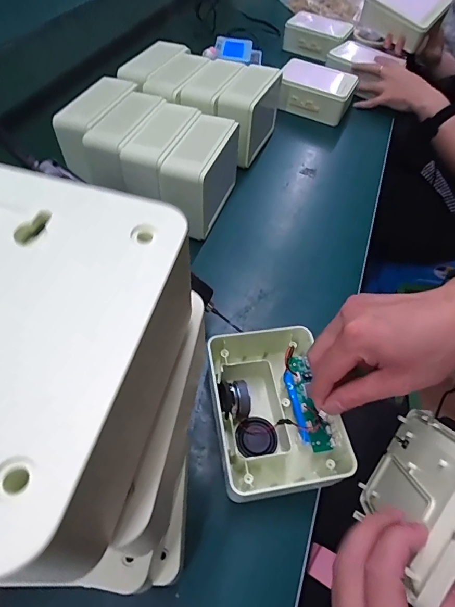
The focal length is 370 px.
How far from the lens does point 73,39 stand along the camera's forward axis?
1.433 m

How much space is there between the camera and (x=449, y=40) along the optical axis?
40.98 inches

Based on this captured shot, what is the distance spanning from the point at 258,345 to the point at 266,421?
0.272 feet

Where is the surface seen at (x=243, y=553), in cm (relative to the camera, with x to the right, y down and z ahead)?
(1.6, 24.0, 35.7)

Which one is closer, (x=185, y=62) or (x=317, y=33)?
(x=185, y=62)

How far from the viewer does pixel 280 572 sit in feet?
1.149

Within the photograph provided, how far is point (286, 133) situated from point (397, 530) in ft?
2.198

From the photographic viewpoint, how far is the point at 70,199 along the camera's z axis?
11.8 centimetres

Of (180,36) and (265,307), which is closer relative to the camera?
(265,307)

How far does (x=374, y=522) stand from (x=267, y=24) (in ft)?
3.637

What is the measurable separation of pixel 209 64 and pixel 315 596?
0.708m

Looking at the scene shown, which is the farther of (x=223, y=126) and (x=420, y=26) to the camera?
(x=420, y=26)

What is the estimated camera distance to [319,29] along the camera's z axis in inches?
32.59

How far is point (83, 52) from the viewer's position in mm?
1477

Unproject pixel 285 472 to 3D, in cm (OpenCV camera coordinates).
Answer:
(5.2, 15.5, 33.9)

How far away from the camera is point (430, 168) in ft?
2.578

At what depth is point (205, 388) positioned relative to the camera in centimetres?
37.8

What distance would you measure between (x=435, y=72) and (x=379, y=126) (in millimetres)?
247

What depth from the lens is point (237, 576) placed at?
1.120 feet

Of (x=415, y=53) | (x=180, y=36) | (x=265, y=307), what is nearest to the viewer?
(x=265, y=307)

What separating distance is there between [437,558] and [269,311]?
0.898 feet

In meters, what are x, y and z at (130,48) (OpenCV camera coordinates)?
(-0.382, -1.005, 1.463)

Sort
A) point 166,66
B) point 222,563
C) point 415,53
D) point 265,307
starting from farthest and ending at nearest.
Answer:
point 415,53 > point 166,66 > point 265,307 > point 222,563
